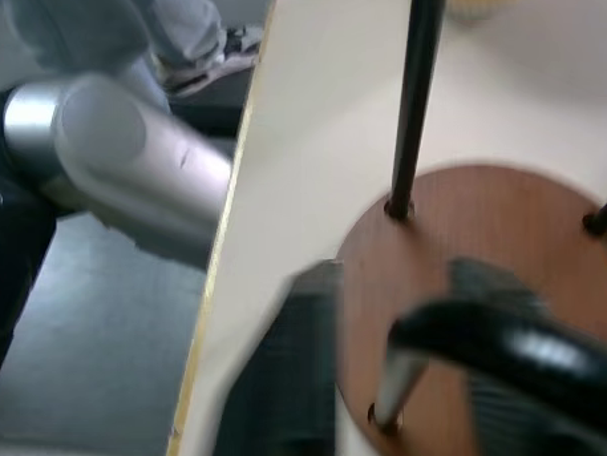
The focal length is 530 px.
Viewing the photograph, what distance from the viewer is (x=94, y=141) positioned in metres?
0.332

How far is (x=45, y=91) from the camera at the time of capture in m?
0.326

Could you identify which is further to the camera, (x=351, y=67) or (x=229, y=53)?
(x=229, y=53)

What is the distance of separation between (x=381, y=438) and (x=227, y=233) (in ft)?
0.270

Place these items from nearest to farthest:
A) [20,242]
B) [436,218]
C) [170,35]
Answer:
1. [436,218]
2. [20,242]
3. [170,35]

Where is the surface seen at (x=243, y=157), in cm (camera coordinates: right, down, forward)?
(-2.2, -2.6, 19.4)

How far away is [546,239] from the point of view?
0.164 m

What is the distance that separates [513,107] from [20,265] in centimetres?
26.8

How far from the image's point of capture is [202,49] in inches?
41.96

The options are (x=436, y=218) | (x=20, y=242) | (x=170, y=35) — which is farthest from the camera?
(x=170, y=35)

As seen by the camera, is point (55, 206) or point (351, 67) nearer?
point (351, 67)

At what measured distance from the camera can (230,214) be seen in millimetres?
185

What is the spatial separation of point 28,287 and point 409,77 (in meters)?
0.278

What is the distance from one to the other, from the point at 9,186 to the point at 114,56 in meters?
0.562

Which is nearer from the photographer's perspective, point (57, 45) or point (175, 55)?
point (57, 45)

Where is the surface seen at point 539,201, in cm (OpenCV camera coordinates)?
(7.8, -0.9, 16.9)

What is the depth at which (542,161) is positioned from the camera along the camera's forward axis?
7.28 inches

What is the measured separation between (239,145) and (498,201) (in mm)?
94

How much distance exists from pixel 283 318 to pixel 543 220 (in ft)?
0.404

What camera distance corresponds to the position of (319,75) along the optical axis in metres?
0.208

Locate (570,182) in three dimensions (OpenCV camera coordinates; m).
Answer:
(0.094, -0.016, 0.181)

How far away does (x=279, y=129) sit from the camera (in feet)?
0.651

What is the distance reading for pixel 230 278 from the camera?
0.577 feet
